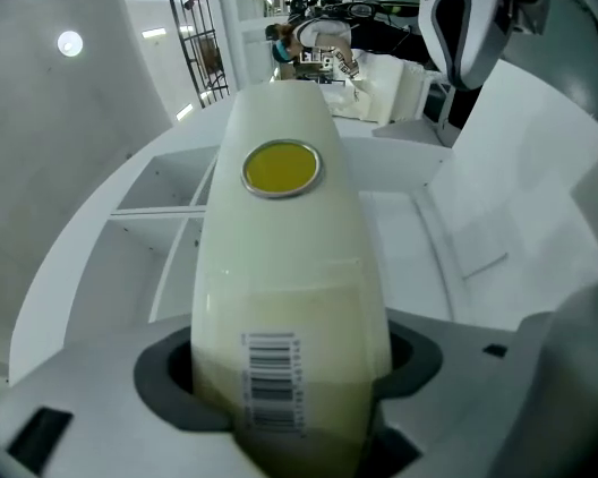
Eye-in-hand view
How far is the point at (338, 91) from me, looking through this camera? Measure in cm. Around 129.0 centimeters.
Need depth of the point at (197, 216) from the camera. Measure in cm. Roughly 32.2 centimeters from the viewpoint.
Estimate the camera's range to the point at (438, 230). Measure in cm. It's 55.6 centimeters away.
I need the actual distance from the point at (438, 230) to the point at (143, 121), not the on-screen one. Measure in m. Estimated: 5.108 meters.
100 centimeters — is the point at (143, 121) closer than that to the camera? No
